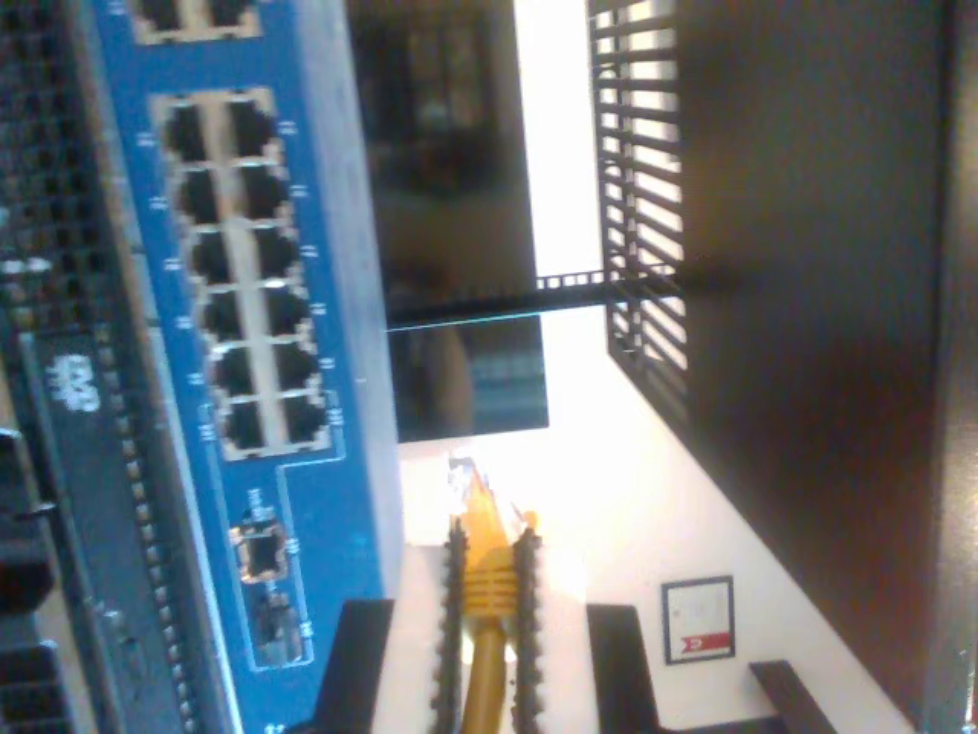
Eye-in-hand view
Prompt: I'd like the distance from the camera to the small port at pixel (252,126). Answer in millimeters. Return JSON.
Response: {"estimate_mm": 211}

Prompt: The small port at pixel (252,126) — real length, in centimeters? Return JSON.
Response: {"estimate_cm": 1.2}

